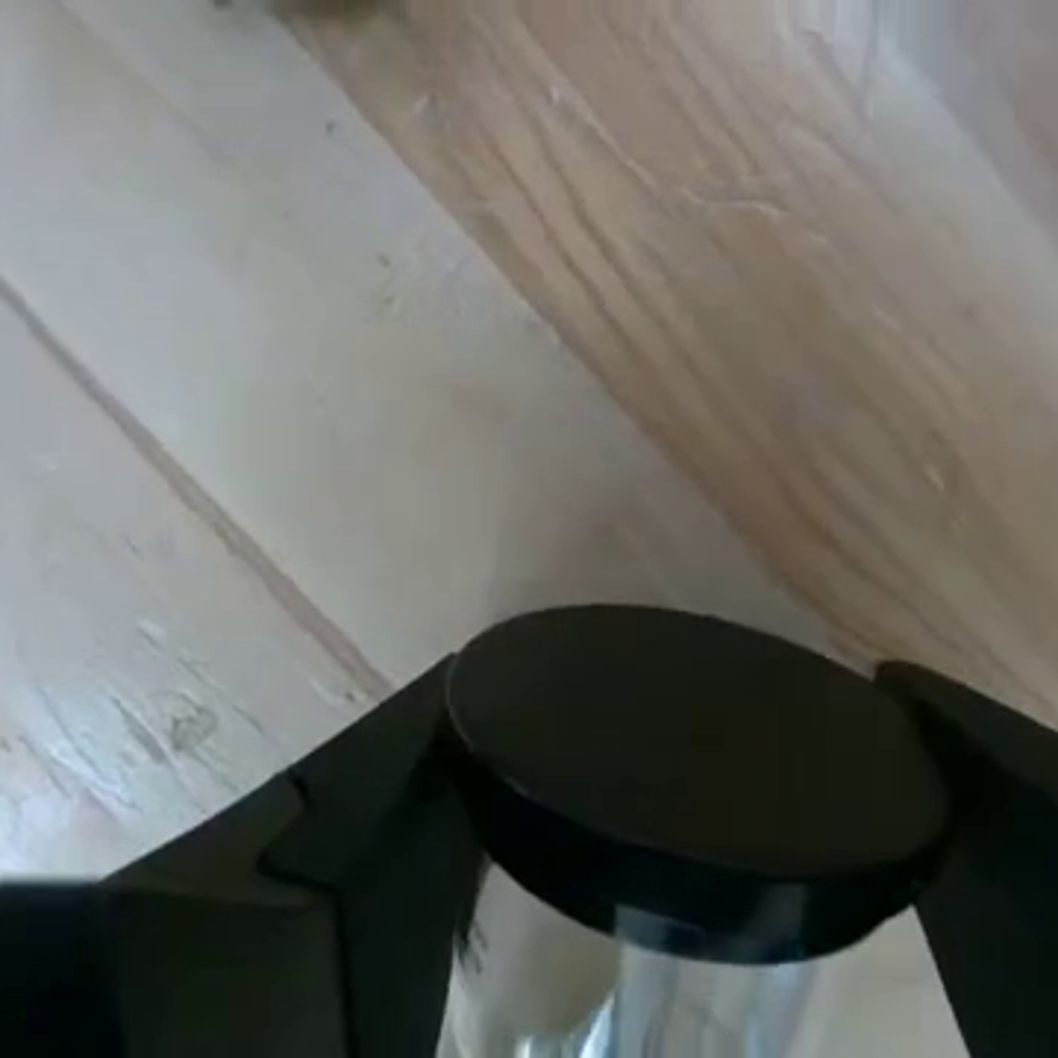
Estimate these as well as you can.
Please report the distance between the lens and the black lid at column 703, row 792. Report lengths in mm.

It's about 81 millimeters away.

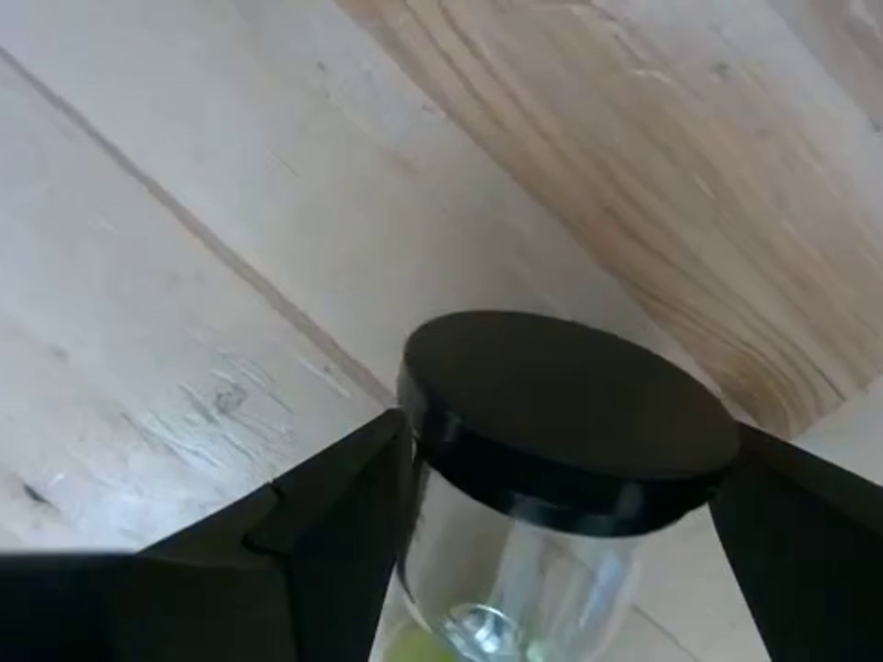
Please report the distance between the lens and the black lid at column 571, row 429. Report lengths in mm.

It's about 79 millimeters away.

